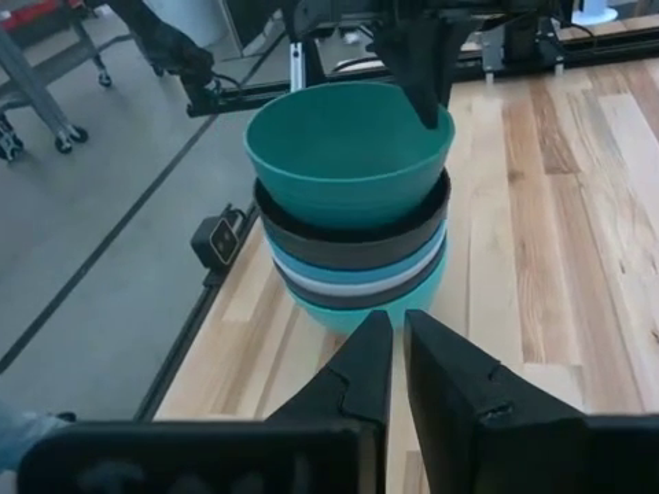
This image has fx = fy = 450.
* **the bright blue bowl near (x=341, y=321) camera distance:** 343 mm
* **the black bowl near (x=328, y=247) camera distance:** 291 mm
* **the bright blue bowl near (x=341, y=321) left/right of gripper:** Left
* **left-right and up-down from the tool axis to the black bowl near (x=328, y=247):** 27 mm to the left; 46 mm down
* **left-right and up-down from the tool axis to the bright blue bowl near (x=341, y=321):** 20 mm to the left; 117 mm down
